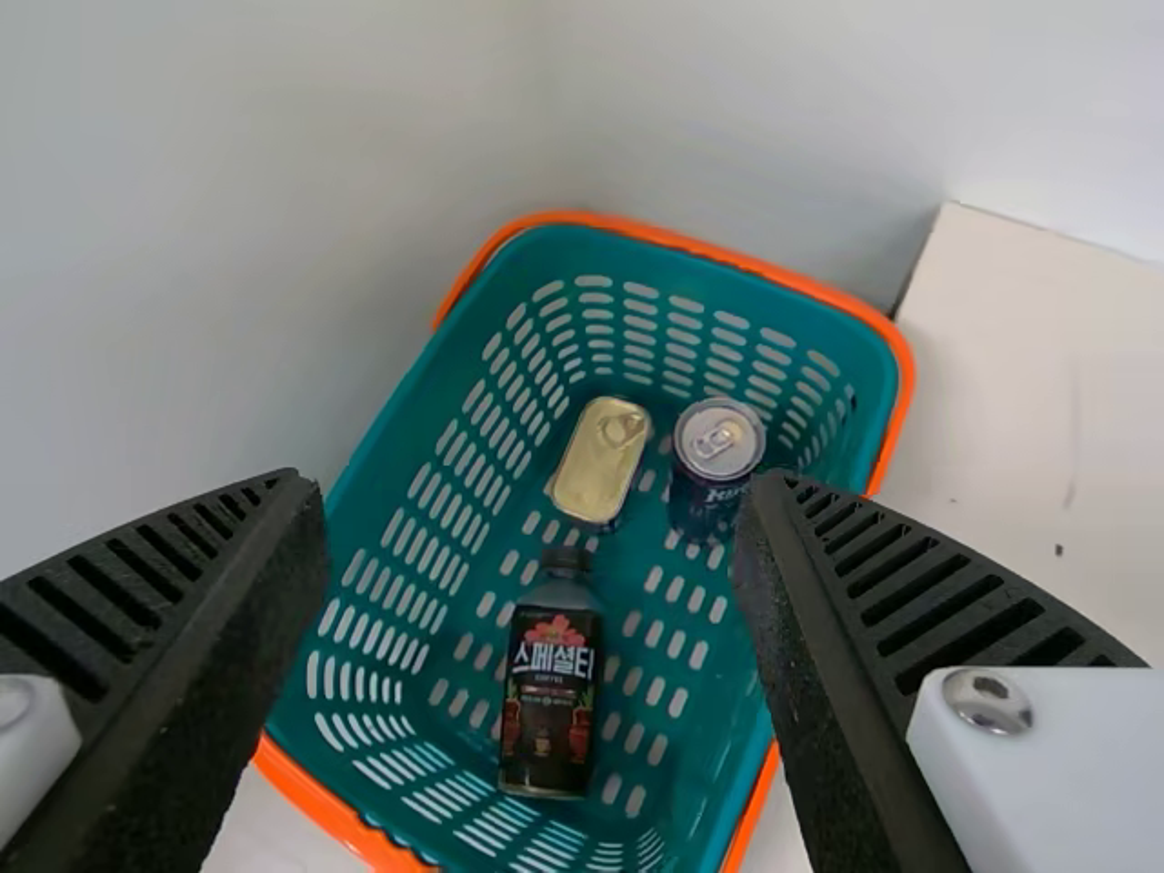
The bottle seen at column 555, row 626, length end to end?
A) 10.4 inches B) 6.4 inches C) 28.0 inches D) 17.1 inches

B

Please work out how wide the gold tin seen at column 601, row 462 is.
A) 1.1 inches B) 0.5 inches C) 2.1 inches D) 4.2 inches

C

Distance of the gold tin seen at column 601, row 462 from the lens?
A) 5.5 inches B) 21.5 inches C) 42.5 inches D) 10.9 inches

B

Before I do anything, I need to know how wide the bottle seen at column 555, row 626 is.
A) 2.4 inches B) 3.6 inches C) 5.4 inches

A

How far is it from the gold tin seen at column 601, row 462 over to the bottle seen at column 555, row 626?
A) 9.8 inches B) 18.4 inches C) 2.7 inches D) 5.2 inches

D

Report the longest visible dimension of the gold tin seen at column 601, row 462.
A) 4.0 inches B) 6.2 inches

A

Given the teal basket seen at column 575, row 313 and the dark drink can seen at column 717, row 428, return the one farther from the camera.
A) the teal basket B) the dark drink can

A

